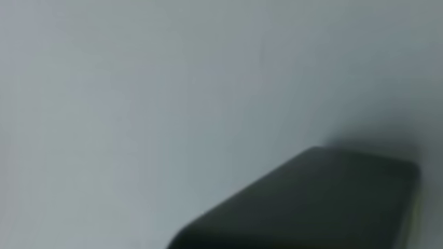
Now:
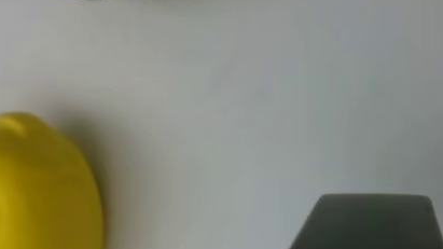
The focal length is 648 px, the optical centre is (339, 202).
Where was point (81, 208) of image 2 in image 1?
out of view
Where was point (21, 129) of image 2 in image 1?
out of view
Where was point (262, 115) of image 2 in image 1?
[68, 0]
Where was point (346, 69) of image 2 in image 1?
out of view
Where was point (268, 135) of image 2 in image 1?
[82, 25]
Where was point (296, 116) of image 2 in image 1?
out of view
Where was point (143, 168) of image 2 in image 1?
out of view
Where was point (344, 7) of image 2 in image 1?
out of view
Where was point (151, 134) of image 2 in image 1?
out of view
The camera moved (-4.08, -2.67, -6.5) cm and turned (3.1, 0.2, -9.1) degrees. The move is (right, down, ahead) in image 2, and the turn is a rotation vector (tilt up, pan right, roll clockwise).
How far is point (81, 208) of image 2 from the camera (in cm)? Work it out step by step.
In image 1: out of view, so can't triangulate
Estimated depth ≈ 25.6 cm
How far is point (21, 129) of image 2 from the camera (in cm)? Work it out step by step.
In image 1: out of view, so can't triangulate
Estimated depth ≈ 23.8 cm
